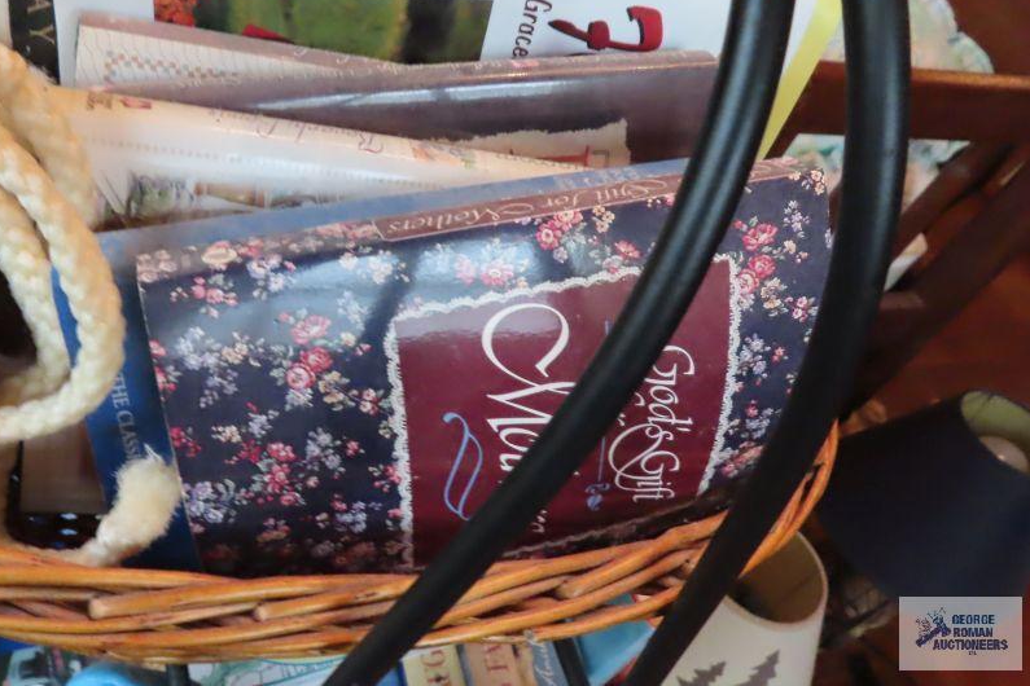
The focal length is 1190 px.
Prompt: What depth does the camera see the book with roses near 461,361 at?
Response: approx. 356 mm

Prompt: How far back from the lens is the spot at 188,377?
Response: approx. 347 mm

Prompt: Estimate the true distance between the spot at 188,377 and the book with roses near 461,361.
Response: approx. 81 mm

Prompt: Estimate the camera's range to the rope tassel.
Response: approx. 333 mm

